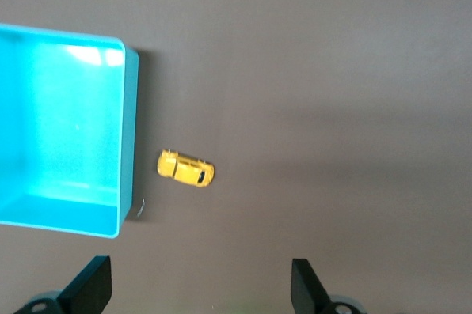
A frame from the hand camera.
Horizontal direction the bin at pixel [127, 125] must be moved in the image to align with the gripper: right.
From the jaws, the car at pixel [186, 168] is off to the left as seen in the photo.
